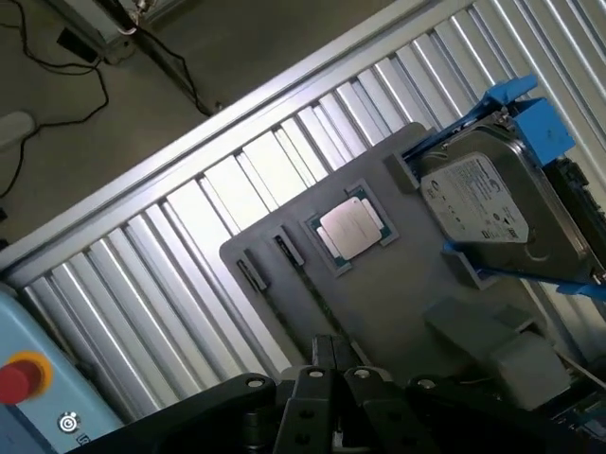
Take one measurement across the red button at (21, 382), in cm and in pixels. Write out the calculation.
Actual size ≈ 2.9 cm
Endpoints: (21, 360), (21, 401)
Size in pixels = 401 − 360 = 41 px
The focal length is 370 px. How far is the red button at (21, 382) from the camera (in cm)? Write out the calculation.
Depth = focal length × actual size / size in pixels = 370 × 2.9 / 41 = 26.2 cm
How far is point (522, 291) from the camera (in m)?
0.321
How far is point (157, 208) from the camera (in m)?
0.329
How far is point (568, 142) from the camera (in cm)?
16.6
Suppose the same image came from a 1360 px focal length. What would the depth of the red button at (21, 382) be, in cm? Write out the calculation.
Depth = focal length × actual size / size in pixels = 1360 × 2.9 / 41 = 96.2 cm
